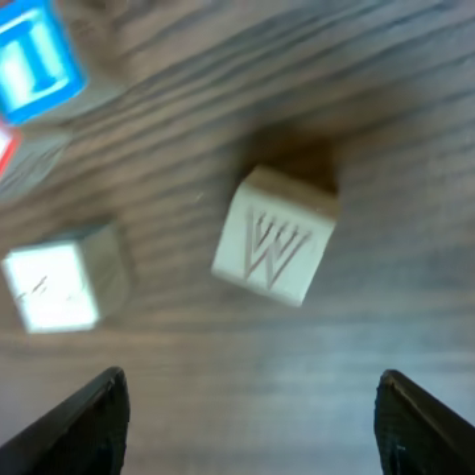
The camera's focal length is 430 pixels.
In the gripper frame, the vertical correction needed to align with the blue block at pixel x=17, y=44 is 7.1 cm up.
The blue block at pixel x=17, y=44 lies ahead of the gripper tips, along the gripper axis, by 6.3 cm.
To reach the blue block at pixel x=17, y=44, the hand has to go left.
